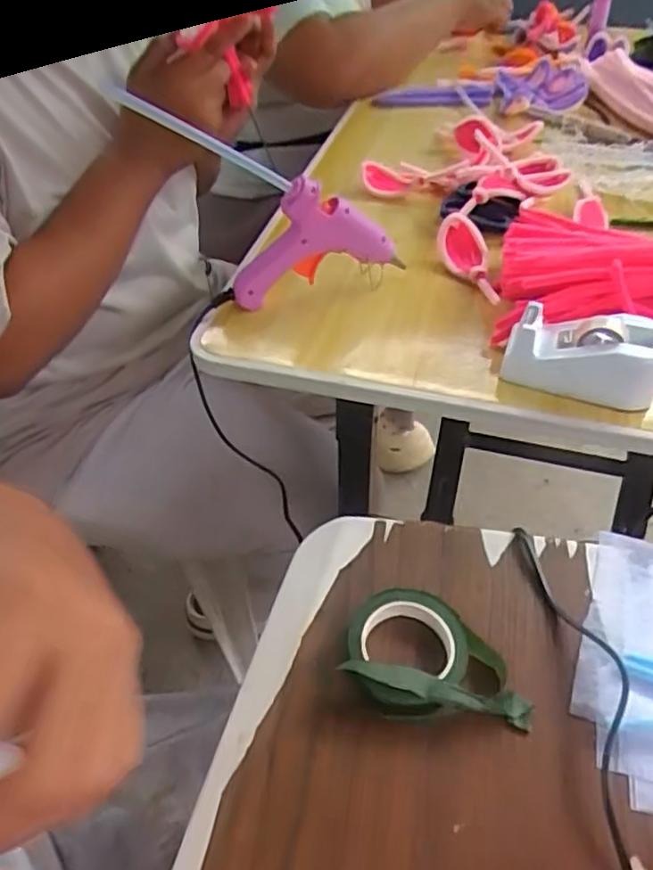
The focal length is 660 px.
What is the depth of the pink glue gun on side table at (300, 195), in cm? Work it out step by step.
Edge pixels: (112, 97), (382, 230)
Actual size ≈ 23.2 cm
Size in pixels = √((382 − 112)² + (230 − 97)²) = 301 px
Distance = focal length × actual size ÷ size in pixels = 660 × 23.2 ÷ 301 = 50.9 cm
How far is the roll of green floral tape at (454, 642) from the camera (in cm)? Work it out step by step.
Edge pixels: (342, 670), (517, 693)
Actual size ≈ 9.1 cm
Size in pixels = √((517 − 342)² + (693 − 670)²) = 177 px
Distance = focal length × actual size ÷ size in pixels = 660 × 9.1 ÷ 177 = 33.9 cm
